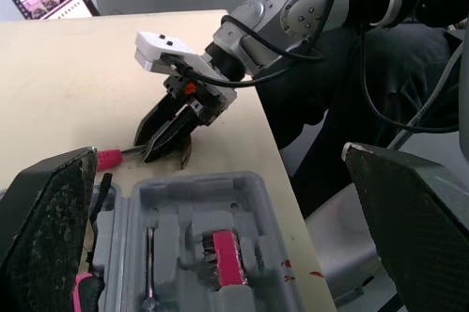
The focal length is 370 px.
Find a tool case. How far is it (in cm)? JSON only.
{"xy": [185, 209], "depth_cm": 31.7}
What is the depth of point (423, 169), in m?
0.07
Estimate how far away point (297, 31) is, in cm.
33.8
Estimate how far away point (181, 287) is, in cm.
26.2
